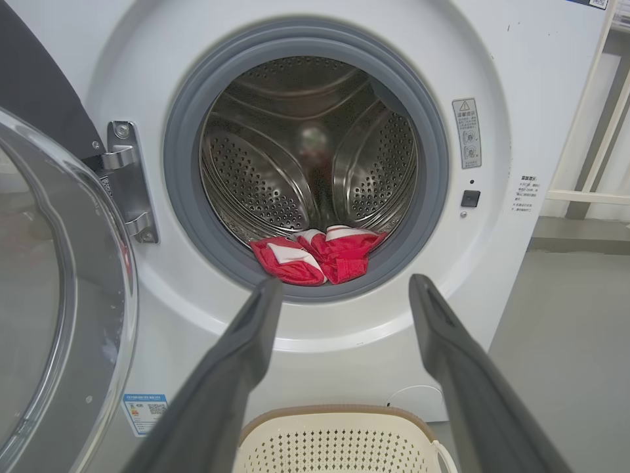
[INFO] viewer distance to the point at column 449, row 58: 307 millimetres
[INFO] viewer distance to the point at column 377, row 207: 745 millimetres
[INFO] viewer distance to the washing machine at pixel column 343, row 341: 474 millimetres
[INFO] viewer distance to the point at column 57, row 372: 268 millimetres
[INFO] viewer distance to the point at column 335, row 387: 507 millimetres
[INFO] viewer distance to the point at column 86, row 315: 277 millimetres
